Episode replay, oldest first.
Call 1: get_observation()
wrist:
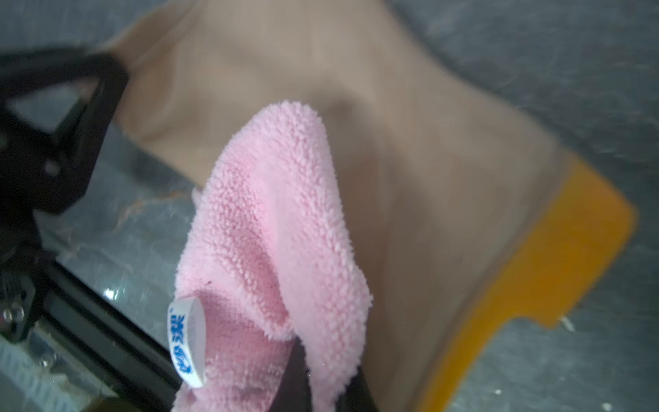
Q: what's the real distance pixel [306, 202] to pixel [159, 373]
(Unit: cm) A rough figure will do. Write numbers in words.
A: Twenty-three centimetres
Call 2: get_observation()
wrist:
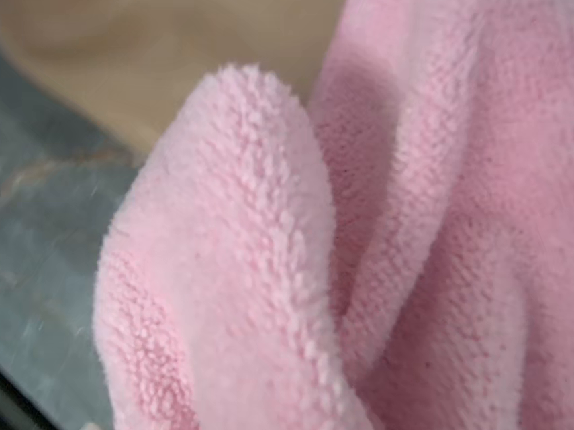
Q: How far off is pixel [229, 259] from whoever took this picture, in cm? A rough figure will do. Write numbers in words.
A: Seven centimetres
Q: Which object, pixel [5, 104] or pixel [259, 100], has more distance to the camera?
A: Pixel [5, 104]
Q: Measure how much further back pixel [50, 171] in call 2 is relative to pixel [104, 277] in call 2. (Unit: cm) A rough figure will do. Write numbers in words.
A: Twelve centimetres
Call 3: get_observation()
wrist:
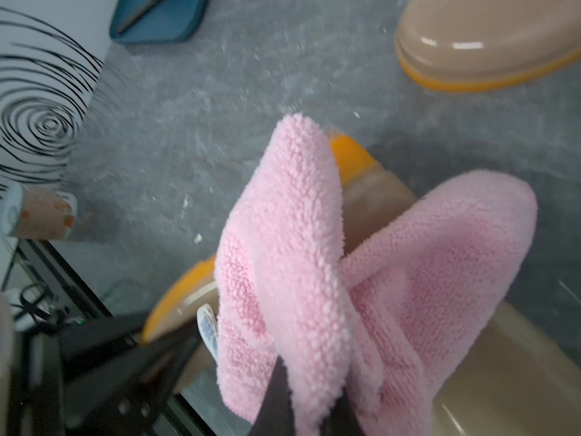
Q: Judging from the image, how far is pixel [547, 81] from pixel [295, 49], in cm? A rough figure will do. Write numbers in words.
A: Twenty centimetres
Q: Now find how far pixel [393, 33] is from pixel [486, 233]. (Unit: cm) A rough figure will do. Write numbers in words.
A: Eighteen centimetres
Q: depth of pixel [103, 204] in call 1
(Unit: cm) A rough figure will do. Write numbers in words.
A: Twenty centimetres
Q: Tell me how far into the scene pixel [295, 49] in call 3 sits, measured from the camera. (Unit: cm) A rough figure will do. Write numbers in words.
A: Twenty-five centimetres
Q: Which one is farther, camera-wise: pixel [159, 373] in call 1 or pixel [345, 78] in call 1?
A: Pixel [159, 373] in call 1
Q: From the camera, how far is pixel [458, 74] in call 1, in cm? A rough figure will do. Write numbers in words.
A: Fourteen centimetres
